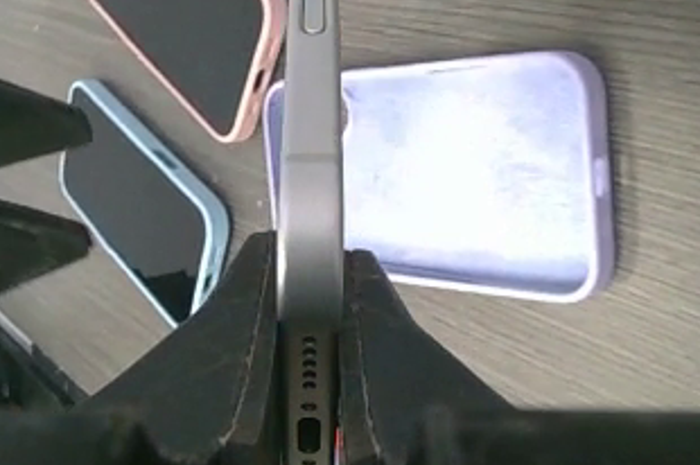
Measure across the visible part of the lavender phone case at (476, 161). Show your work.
Physical span ≈ 7.7 cm
Edge pixels: (473, 59), (481, 291)
Span in the image = √((481 − 473)² + (291 − 59)²) = 232 px
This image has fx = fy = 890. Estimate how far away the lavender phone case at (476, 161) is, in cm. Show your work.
Depth = focal length × physical span ÷ span in the image = 890 × 7.7 ÷ 232 = 29.5 cm
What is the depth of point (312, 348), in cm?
10.9
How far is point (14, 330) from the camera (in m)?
0.629
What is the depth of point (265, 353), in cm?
9.5
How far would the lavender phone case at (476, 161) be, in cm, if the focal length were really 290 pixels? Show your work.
Depth = focal length × physical span ÷ span in the image = 290 × 7.7 ÷ 232 = 9.6 cm
